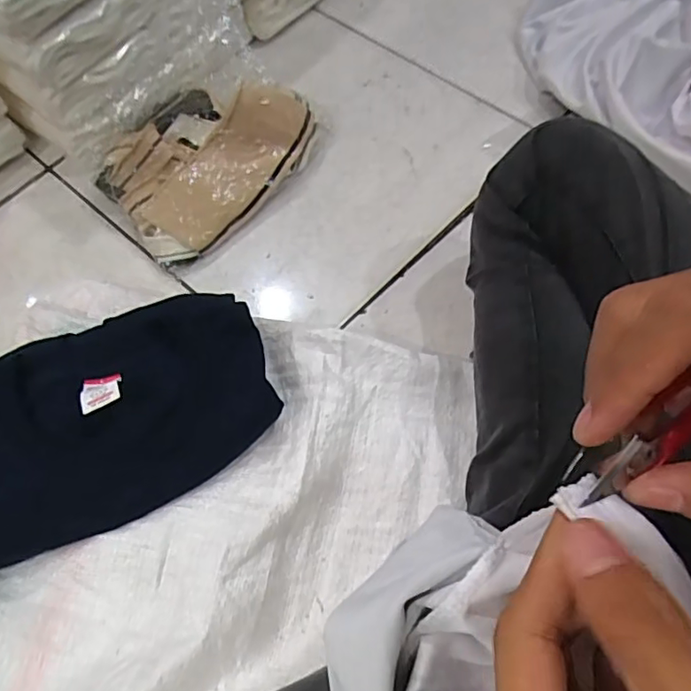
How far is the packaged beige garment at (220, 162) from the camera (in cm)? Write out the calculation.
Endpoints: (133, 227), (302, 96)
Real span ≈ 22.2 cm
Span in the image = √((302 - 133)² + (227 - 96)²) = 214 px
Focal length ≈ 570 px
Distance from the camera = focal length · real span / span in the image = 570 · 22.2 / 214 = 59.1 cm
